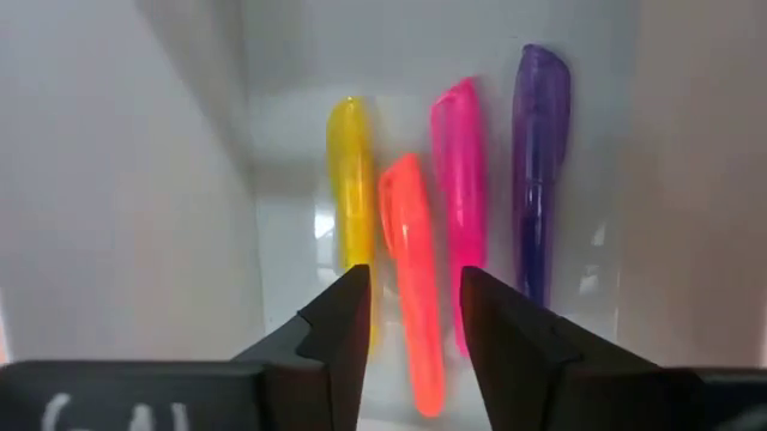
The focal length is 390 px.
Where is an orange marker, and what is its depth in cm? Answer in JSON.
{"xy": [405, 219], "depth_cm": 12.5}
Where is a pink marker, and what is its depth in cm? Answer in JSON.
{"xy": [457, 113], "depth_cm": 11.7}
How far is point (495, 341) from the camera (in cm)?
8.1
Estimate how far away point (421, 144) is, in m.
0.129
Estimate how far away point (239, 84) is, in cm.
13.5
